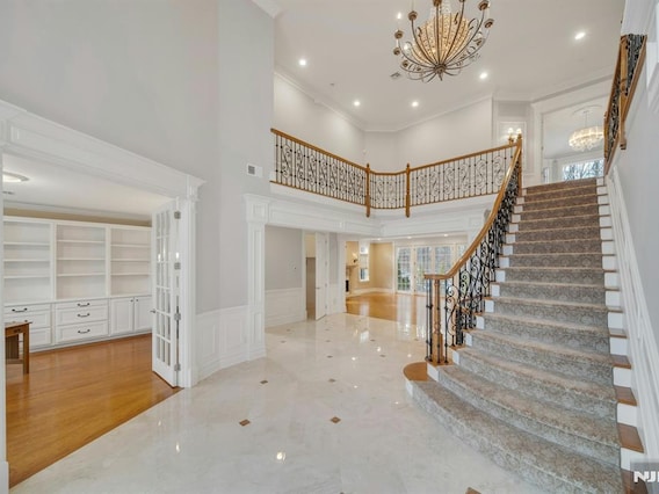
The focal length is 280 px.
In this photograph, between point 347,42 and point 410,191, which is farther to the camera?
point 410,191

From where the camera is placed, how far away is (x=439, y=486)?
80.3 inches

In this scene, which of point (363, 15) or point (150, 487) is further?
point (363, 15)

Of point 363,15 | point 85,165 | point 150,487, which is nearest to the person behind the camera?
point 150,487

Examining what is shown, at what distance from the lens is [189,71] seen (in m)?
3.87

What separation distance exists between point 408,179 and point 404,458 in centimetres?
631

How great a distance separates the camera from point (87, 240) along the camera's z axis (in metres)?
5.90

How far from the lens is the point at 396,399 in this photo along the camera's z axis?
333 cm

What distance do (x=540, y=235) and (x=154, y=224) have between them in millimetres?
5913

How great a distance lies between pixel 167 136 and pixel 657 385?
4.95 meters

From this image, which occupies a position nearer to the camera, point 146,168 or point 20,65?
point 20,65

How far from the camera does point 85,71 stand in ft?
8.92

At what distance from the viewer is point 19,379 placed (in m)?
3.95

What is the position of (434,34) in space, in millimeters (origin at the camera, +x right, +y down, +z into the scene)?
(1464, -2954, 3872)

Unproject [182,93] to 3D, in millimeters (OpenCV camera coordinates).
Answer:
(-1956, -2053, 3774)

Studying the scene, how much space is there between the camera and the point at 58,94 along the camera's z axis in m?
2.51

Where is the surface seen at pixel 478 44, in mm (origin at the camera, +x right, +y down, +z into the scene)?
(2136, -2891, 3975)

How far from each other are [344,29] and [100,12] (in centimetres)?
438

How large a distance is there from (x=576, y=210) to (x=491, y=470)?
416 centimetres

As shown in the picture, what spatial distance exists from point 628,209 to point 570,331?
1.34 metres

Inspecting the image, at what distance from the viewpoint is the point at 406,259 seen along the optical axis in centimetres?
1301

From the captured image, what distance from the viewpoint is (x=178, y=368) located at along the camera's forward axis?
3.77 meters

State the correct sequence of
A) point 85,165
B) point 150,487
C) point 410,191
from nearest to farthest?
point 150,487 → point 85,165 → point 410,191
